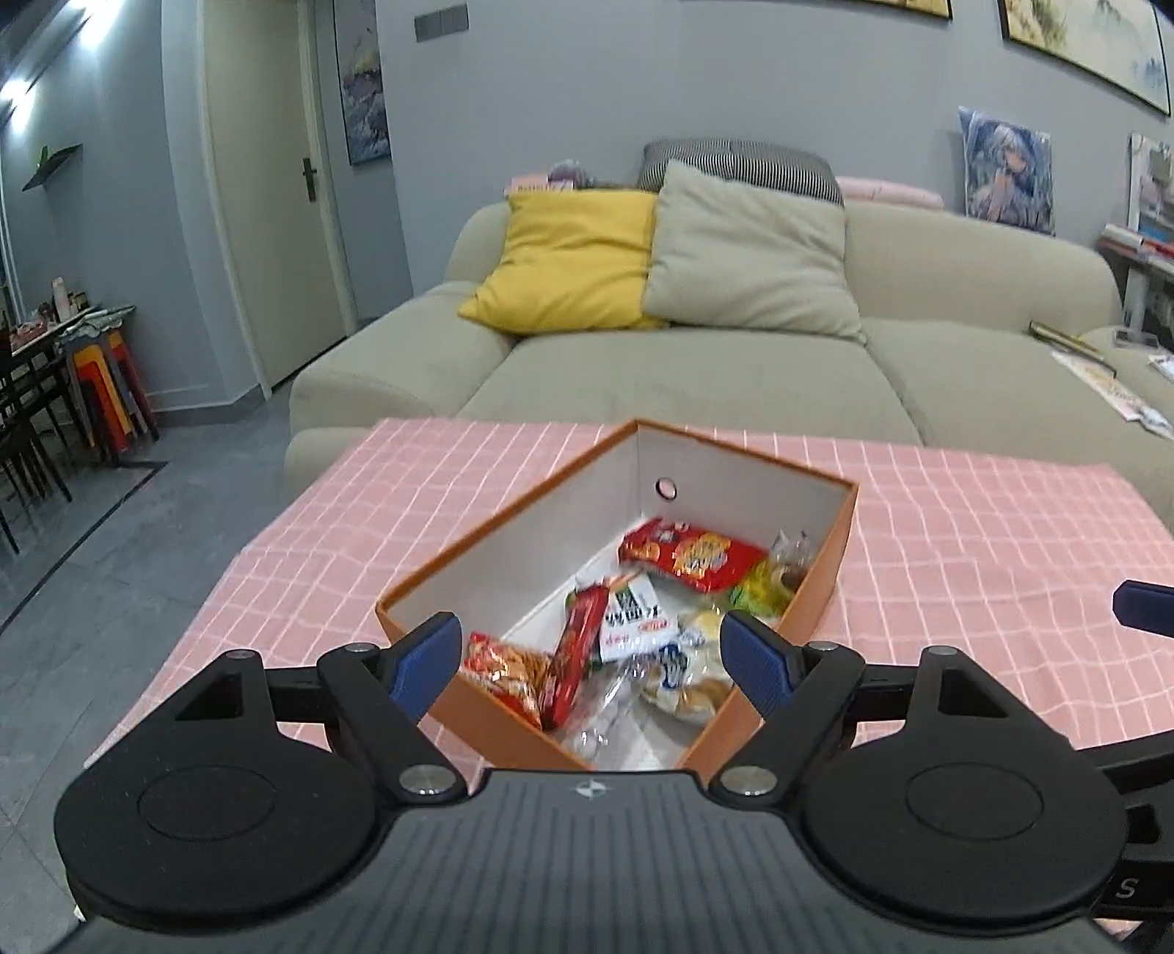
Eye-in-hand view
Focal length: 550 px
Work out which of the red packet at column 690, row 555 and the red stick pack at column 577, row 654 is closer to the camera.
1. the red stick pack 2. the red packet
1
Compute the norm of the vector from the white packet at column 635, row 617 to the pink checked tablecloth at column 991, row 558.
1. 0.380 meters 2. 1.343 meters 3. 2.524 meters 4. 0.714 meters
1
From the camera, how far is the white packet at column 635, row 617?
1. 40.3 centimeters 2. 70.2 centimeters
1
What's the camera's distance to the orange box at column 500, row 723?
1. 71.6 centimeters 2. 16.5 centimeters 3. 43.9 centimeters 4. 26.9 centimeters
4
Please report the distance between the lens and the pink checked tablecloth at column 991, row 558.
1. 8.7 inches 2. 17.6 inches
2
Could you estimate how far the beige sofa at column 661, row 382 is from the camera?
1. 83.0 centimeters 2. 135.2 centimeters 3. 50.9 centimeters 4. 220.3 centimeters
1
